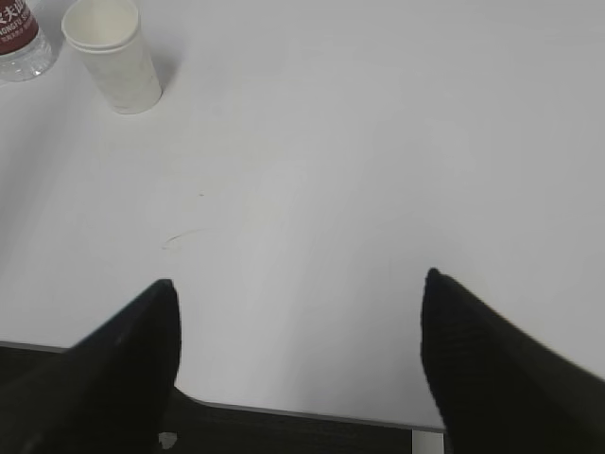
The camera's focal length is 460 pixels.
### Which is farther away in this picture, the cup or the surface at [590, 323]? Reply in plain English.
That's the cup.

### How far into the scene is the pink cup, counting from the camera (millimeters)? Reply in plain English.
I'd need a view that shows the pink cup, and this one doesn't.

